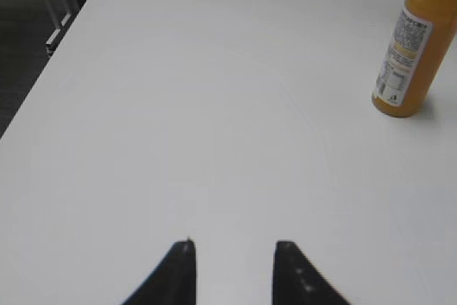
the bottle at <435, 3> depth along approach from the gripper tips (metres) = 0.30
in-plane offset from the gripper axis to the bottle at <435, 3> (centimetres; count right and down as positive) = [18, -7]
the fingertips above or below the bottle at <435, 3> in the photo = below
